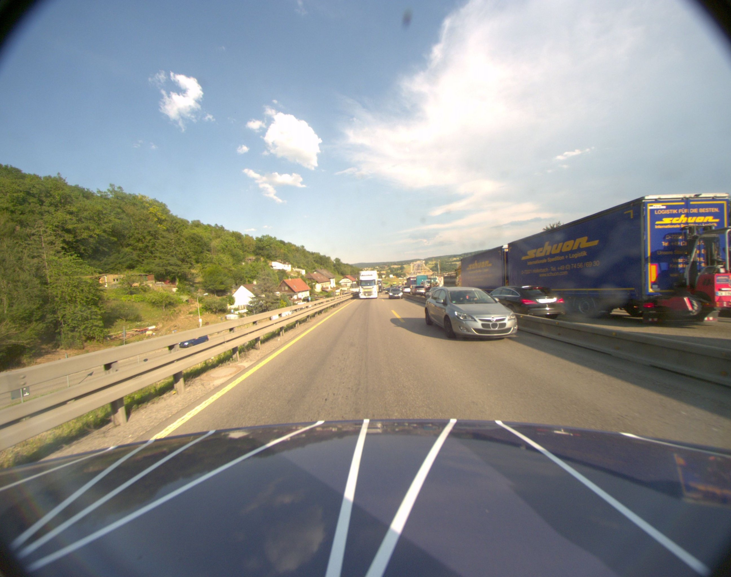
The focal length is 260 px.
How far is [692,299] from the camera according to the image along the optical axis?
7.45 meters

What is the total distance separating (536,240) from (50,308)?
1928 inches

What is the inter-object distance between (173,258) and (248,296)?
19.0 m

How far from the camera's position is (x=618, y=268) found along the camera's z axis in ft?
29.0

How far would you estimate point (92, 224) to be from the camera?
53167mm

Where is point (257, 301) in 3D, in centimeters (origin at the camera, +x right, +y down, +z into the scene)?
(-2580, 225, 6048)

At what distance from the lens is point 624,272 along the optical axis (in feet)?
28.2

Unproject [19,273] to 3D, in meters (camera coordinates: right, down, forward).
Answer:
(-38.03, -1.97, 28.12)

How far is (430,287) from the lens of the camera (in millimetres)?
40971

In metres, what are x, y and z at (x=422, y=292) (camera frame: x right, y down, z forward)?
(7.50, 0.20, 34.59)

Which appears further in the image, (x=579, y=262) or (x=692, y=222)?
(x=579, y=262)

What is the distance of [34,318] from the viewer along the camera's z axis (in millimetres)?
27546

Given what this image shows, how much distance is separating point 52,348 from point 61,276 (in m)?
8.71

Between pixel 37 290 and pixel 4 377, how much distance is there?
9.10m

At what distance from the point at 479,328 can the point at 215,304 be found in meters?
61.6

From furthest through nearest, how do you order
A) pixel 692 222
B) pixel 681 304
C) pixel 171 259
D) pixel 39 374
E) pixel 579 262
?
pixel 171 259 > pixel 39 374 > pixel 579 262 > pixel 692 222 > pixel 681 304

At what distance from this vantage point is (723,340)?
6.55 meters

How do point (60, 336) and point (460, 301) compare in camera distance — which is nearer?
point (460, 301)

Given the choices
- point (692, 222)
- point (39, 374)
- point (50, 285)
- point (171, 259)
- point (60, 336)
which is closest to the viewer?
point (692, 222)

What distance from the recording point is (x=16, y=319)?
2602 centimetres

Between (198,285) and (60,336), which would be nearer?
(60,336)

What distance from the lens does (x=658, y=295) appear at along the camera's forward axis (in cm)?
794

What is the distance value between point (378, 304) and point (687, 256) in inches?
760
